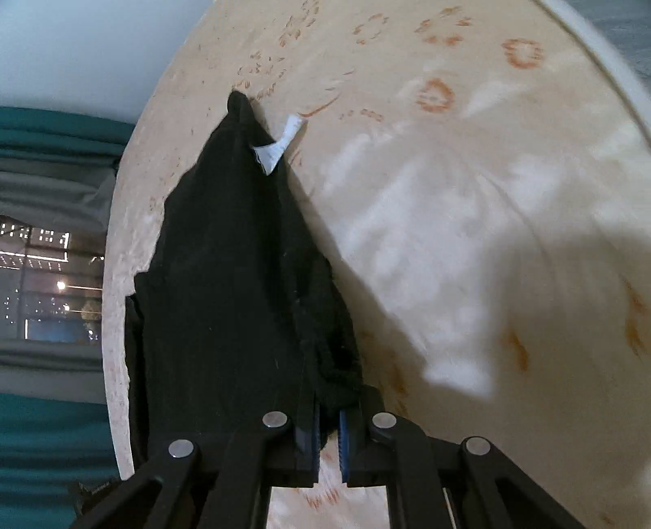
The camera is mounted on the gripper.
- the white label at 281,145 z distance from camera: 171 millimetres.
- point 315,226 z distance from camera: 152 millimetres.
- point 589,235 z distance from camera: 74 millimetres.
- point 326,289 z distance from camera: 134 millimetres.
- point 413,128 z distance from camera: 125 millimetres.
- point 588,292 z distance from camera: 73 millimetres.
- depth to point 453,218: 111 millimetres.
